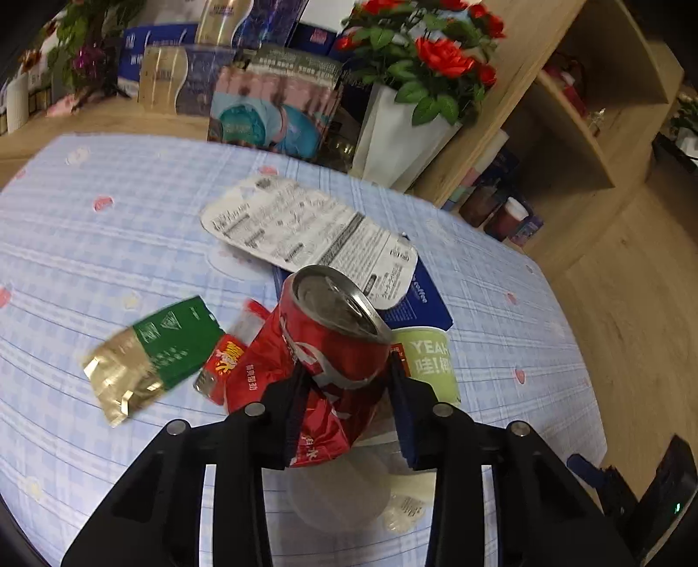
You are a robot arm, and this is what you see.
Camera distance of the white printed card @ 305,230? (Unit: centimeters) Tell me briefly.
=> 20.1 cm.
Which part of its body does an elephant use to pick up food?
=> Its trunk
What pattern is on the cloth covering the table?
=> Blue and white checks
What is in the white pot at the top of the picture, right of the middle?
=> It is a plant with red flowers and green leaves.
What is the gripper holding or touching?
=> The gripper is holding a crushed red drink can.
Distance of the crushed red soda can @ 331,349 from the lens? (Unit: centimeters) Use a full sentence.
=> The camera is 9.6 cm from the crushed red soda can @ 331,349.
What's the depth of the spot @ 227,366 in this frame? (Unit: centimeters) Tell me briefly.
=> About 16.2 cm.
